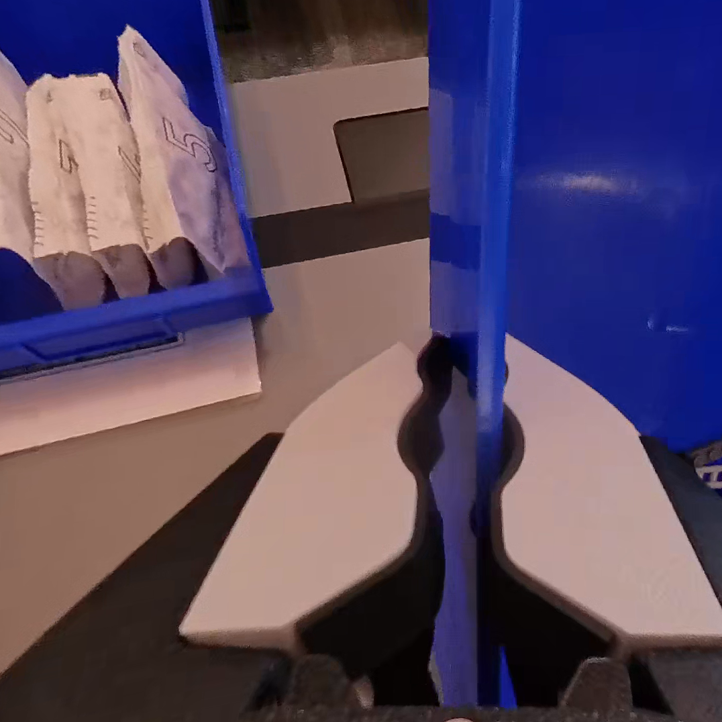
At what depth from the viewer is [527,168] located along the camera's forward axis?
0.575 ft

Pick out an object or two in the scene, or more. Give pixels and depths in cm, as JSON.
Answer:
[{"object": "tilted blue bin", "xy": [696, 157], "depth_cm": 18.1}]

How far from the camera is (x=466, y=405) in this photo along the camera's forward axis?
10.8cm

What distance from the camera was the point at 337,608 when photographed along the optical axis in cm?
6.6

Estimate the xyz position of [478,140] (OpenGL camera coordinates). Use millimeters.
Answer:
(21, 38, -93)

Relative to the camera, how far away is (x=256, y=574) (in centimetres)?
7.2

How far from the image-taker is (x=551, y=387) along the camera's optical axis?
0.101 meters

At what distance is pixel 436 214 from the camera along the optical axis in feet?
0.478

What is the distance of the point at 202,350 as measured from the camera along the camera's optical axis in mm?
395

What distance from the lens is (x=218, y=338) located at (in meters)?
0.398
